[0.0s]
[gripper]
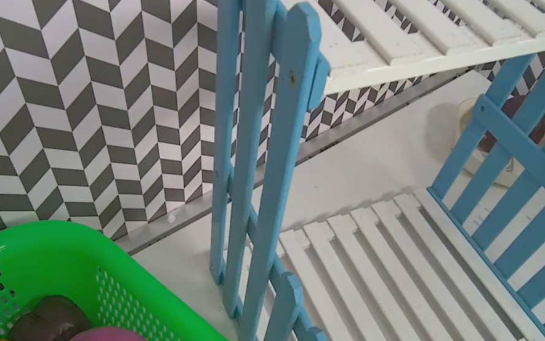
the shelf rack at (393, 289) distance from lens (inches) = 17
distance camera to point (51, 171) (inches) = 13
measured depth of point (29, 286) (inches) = 12
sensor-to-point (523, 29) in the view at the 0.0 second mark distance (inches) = 9
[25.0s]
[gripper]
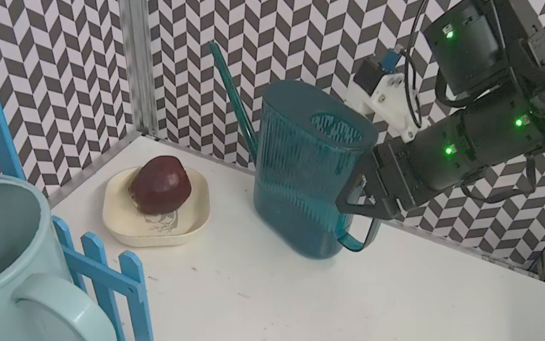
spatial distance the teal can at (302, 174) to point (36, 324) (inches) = 14
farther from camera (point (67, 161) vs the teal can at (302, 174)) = point (67, 161)
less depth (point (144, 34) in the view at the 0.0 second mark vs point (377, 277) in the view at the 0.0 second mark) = point (144, 34) in the view at the 0.0 second mark
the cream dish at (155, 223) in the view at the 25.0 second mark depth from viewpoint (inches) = 23
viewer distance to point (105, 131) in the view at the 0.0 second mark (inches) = 14
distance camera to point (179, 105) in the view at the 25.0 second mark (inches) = 30
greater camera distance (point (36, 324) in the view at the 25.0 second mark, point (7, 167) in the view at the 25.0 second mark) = point (7, 167) in the view at the 25.0 second mark
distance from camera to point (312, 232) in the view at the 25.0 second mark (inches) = 21
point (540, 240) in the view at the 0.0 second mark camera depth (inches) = 16
